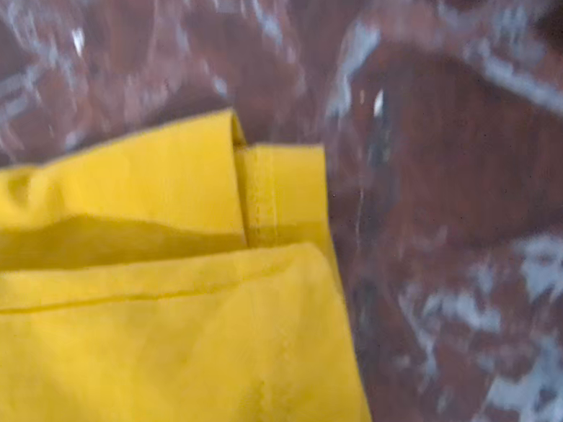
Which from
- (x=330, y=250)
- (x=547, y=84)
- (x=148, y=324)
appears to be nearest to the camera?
(x=148, y=324)

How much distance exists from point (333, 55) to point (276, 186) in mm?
48

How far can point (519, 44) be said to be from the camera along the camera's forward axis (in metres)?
0.17

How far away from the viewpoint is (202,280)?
0.428 ft

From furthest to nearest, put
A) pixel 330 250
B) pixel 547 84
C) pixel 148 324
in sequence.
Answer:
pixel 547 84 > pixel 330 250 > pixel 148 324

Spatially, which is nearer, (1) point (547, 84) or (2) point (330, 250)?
(2) point (330, 250)

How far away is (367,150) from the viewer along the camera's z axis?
0.16 m

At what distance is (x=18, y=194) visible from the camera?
0.14 meters

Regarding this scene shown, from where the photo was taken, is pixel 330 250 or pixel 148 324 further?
pixel 330 250

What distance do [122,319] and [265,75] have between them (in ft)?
0.29

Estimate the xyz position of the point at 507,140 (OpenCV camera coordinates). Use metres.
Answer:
(0.068, -0.020, 0.166)

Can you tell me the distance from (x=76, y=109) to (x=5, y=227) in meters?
0.04

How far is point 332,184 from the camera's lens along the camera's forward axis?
160mm

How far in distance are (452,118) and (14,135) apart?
143mm

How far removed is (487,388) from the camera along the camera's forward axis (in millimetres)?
152

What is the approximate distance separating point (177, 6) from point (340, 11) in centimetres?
5.4

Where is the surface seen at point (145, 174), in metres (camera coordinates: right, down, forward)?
(-0.042, -0.010, 0.144)

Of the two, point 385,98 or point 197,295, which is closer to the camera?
point 197,295

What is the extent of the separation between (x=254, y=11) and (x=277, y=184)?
5.9cm

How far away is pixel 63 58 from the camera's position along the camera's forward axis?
0.16 m

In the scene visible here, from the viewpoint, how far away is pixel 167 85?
16.2 centimetres

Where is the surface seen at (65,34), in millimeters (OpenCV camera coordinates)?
(-75, -57, 162)

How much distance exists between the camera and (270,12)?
0.17 metres
